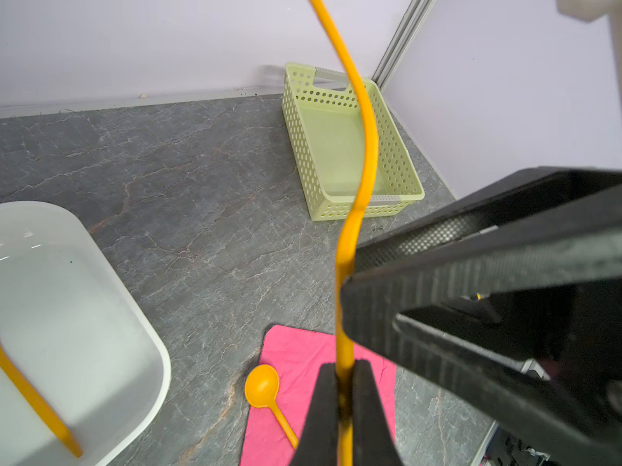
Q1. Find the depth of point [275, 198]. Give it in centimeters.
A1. Roughly 45.9 centimeters

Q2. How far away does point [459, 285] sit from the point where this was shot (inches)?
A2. Roughly 2.3 inches

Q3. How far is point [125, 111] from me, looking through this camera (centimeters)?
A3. Roughly 44.6 centimeters

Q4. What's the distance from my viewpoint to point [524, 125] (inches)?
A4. Roughly 20.0 inches

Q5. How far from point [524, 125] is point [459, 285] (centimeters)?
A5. Roughly 65.3 centimeters

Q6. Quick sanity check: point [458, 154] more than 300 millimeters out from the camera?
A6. Yes

